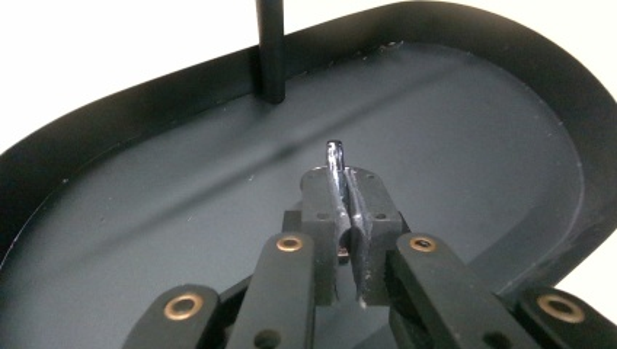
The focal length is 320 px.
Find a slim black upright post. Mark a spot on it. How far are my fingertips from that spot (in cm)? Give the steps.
Where the fingertips would meet: at (335, 195), depth ≈ 11.4 cm
Slim black upright post: at (269, 50), depth ≈ 14.7 cm
Ahead = object depth − fingertip depth = 14.7 − 11.4 = 3.3 cm
Right of the fingertips ≈ -2.8 cm
Down from the fingertips ≈ -6.6 cm
Straight-line distance = √(ahead² + right² + down²) = √(3.3² + (-2.8)² + (-6.6)²) = 7.9 cm
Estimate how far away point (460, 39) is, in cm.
20.5
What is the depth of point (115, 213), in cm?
13.8
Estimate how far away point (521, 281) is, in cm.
13.6
